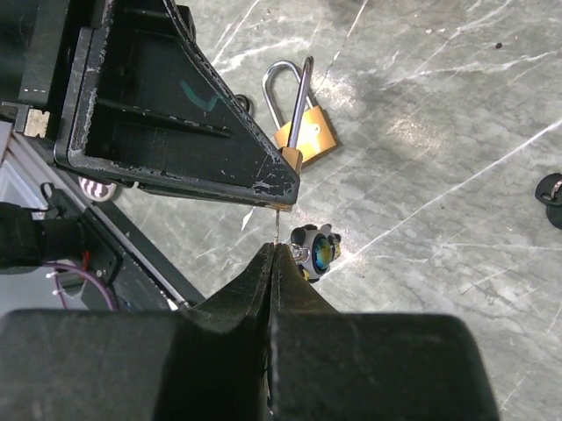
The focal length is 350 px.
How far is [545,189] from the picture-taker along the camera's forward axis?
25.2 centimetres

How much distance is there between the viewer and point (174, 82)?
0.444ft

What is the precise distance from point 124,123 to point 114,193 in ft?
1.39

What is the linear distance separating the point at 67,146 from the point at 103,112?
0.02 metres

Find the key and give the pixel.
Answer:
[277, 224]

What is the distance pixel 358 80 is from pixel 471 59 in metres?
0.10

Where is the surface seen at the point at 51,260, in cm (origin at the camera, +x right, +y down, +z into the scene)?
(-33.9, 7.4, 49.1)

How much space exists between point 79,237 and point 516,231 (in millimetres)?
557

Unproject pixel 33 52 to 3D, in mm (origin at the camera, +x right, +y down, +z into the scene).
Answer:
(-88, -54, 118)

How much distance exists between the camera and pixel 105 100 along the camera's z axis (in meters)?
0.12

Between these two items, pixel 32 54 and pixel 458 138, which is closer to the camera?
pixel 32 54

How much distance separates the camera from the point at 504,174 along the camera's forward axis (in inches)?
10.63

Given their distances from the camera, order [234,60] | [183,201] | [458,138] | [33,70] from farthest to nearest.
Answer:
[183,201], [234,60], [458,138], [33,70]

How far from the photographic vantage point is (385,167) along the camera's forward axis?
0.32 m

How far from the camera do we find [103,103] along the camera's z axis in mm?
119

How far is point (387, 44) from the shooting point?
0.31 m

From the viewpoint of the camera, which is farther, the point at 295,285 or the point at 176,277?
the point at 176,277

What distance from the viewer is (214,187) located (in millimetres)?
134
